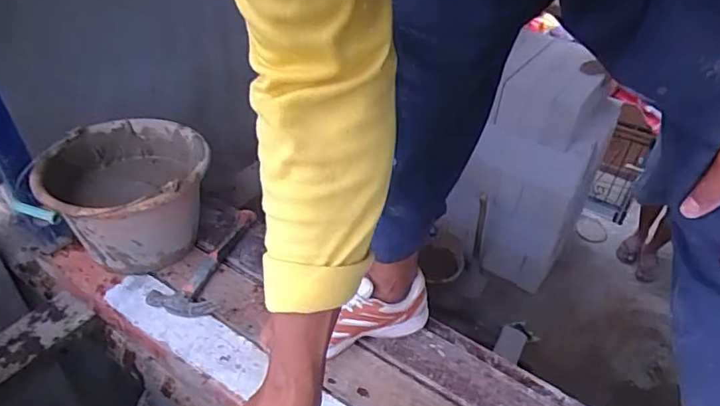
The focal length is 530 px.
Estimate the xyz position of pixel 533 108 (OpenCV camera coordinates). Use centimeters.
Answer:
(68.1, -36.9, 206.2)

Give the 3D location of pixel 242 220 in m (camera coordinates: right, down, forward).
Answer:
(-0.239, 0.037, 1.090)

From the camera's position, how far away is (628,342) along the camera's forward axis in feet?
7.178

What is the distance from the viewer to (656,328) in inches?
90.23

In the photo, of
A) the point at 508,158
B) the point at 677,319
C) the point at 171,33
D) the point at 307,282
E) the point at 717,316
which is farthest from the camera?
the point at 508,158

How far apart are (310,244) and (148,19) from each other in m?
1.065

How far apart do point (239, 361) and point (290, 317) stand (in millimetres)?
500

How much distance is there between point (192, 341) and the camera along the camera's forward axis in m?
0.875

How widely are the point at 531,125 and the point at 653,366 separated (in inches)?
44.78

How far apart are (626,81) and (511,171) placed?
1696mm

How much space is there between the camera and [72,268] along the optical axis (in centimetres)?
98.8

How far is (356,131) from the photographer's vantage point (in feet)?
1.251

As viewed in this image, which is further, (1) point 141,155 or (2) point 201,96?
(2) point 201,96

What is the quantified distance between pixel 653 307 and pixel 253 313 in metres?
2.118

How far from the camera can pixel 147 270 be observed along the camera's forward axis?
978 millimetres

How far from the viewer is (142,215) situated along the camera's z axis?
2.888 feet

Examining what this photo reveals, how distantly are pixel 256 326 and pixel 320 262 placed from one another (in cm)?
55.3

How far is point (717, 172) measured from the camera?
42.0cm

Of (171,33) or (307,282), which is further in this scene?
(171,33)

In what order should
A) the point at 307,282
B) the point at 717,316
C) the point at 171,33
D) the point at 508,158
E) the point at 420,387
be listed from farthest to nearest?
the point at 508,158 → the point at 171,33 → the point at 420,387 → the point at 717,316 → the point at 307,282

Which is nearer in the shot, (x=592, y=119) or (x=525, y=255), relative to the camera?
(x=592, y=119)

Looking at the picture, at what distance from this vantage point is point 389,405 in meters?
0.805

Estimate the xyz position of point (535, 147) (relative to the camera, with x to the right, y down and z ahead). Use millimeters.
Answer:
(692, -219, 2069)
